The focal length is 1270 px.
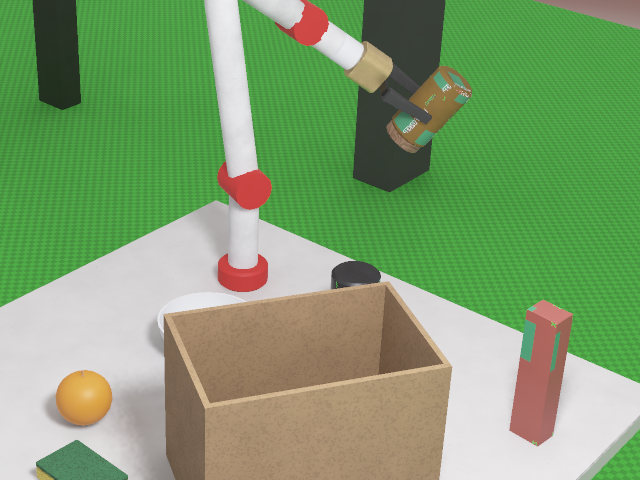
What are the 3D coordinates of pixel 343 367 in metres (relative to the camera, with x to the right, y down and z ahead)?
(0.031, 0.170, 1.697)

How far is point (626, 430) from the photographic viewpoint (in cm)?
177.1

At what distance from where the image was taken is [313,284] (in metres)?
2.070

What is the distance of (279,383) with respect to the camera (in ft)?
5.492

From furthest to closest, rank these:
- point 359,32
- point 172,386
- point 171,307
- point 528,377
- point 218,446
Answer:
point 359,32, point 171,307, point 528,377, point 172,386, point 218,446

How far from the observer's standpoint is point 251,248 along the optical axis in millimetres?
2021

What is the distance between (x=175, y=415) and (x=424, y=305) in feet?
1.898

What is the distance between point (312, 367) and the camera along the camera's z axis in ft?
5.510

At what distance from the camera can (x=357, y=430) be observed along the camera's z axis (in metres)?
1.498

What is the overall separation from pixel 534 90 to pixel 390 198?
1.208 meters

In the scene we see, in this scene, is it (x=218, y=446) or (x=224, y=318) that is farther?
(x=224, y=318)

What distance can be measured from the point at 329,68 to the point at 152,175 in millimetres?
1236

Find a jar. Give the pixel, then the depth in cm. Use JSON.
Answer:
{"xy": [435, 103], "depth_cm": 205.8}

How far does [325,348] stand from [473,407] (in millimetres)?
262

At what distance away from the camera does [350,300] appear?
5.404 ft

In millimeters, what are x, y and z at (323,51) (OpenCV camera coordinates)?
(6, -298, 2013)

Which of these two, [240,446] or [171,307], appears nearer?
[240,446]

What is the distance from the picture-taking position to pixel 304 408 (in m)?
1.455
